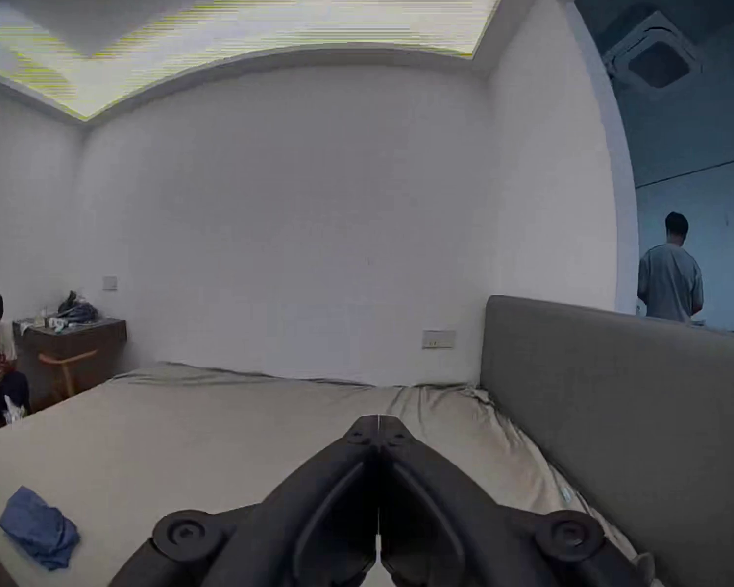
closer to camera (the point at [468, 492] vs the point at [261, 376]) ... point at [468, 492]
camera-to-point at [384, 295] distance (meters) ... 1.41
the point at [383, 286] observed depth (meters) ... 1.41
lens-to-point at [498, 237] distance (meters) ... 1.37
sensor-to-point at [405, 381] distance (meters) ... 1.44
